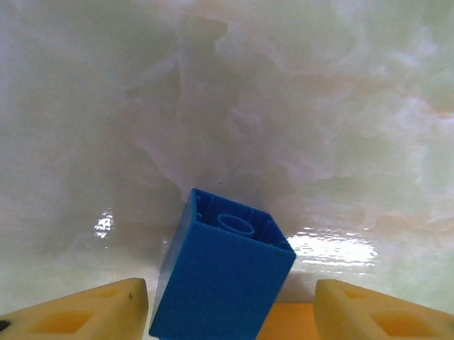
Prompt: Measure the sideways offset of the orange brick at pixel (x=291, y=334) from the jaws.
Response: Around 2.3 cm right.

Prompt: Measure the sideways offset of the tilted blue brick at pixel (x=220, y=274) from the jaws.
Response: Around 0.3 cm left.

